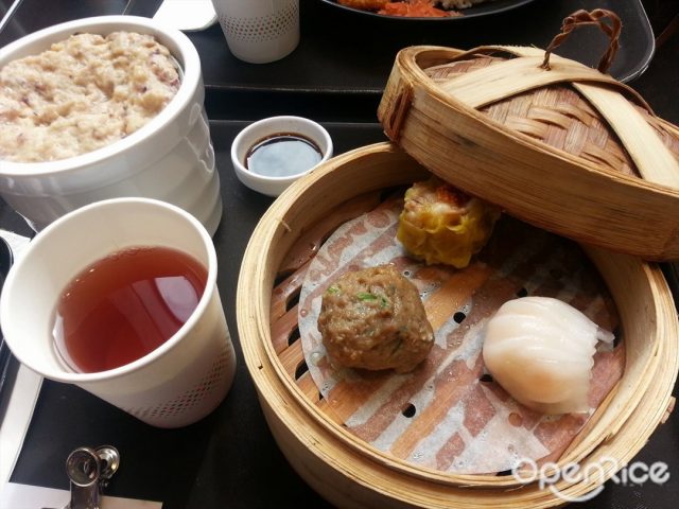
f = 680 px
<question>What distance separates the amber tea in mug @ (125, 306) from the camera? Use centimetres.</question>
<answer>28.2 centimetres</answer>
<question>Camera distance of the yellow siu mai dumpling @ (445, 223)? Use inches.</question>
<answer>11.9 inches</answer>
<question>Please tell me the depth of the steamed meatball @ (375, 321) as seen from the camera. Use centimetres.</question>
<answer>27.4 centimetres</answer>
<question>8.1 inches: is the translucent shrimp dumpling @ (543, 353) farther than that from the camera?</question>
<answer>yes</answer>
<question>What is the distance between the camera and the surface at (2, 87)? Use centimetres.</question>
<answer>29.1 centimetres</answer>
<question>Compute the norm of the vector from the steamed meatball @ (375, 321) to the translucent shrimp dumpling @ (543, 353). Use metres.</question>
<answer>0.069 metres</answer>
